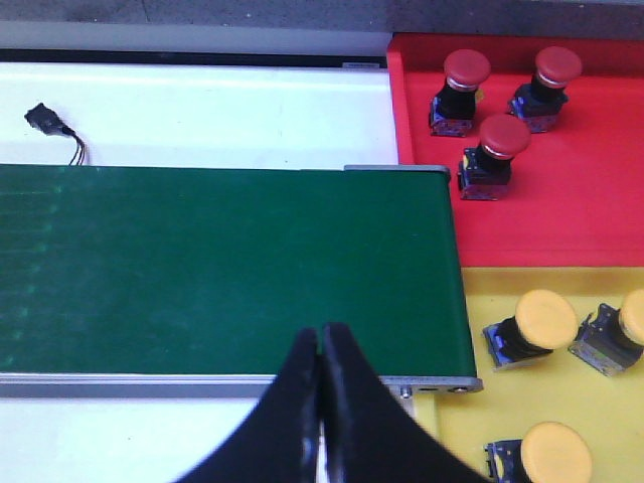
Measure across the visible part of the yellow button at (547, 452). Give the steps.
Real size ≈ 3.7 cm
Endpoints: (521, 452), (589, 452)
Size in the image = 589 − 521 = 68 px
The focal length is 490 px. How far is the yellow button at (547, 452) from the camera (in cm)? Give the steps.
Depth = focal length × real size / size in the image = 490 × 3.7 / 68 = 26.7 cm
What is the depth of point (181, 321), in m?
0.306
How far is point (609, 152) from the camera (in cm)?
46.4
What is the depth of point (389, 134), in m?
0.473
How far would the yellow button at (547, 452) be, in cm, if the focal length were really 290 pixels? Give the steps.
Depth = focal length × real size / size in the image = 290 × 3.7 / 68 = 15.8 cm
